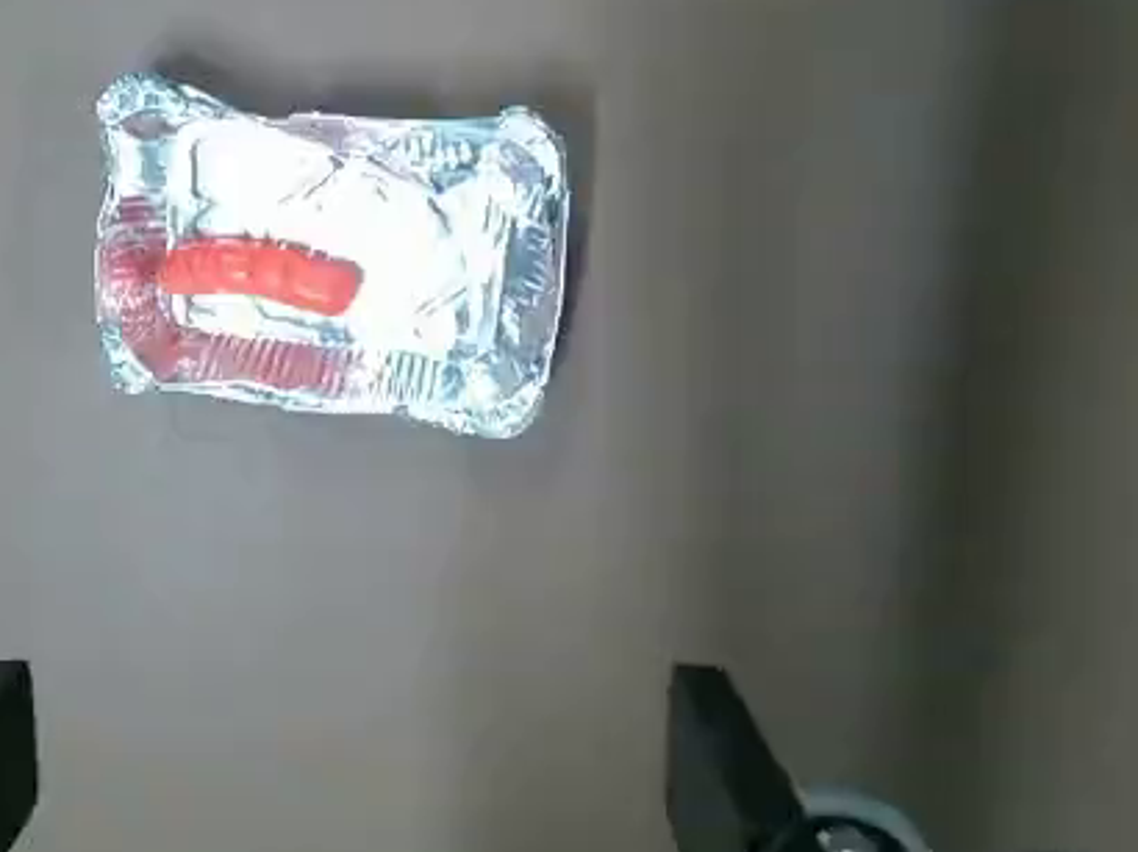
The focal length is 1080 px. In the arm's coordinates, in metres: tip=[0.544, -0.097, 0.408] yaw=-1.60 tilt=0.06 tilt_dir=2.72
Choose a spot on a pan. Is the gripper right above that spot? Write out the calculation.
Pan: at (453, 273)
Going straight down, the gripper lands at: (431, 286)
Error right in the picture ~ 0.011 m
Error up in the picture ~ 0.007 m
Picture right, in the arm's axes = (cos(yaw), sin(yaw)) = (cos(-1.60), sin(-1.60)) = (-0.029, -1.000)
Picture up, in the arm's axes = (-sin(yaw), cos(yaw)) = (1.000, -0.029)
Move = error right * picture right + error up * picture up = 0.011 * (-0.029, -1.000) + 0.007 * (1.000, -0.029) = (0.007, -0.011) m
Target = tip + move = (0.544, -0.097) + (0.007, -0.011) = (0.551, -0.108) m
Distance to move = sqrt(0.007**2 + (-0.011)**2) = 0.013 m
Lined up (within 0.02 m)? 0.013 < 0.02, so yes
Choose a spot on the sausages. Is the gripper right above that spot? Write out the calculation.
Sausages: at (259, 273)
Going straight down, the gripper lands at: (431, 286)
Error right in the picture ~ -0.087 m
Error up in the picture ~ 0.007 m
Picture right, in the arm's axes = (cos(yaw), sin(yaw)) = (cos(-1.60), sin(-1.60)) = (-0.029, -1.000)
Picture up, in the arm's axes = (-sin(yaw), cos(yaw)) = (1.000, -0.029)
Move = error right * picture right + error up * picture up = -0.087 * (-0.029, -1.000) + 0.007 * (1.000, -0.029) = (0.010, 0.087) m
Target = tip + move = (0.544, -0.097) + (0.010, 0.087) = (0.554, -0.010) m
Distance to move = sqrt(0.010**2 + 0.087**2) = 0.088 m
Lined up (within 0.02 m)? 0.088 >= 0.02, so no
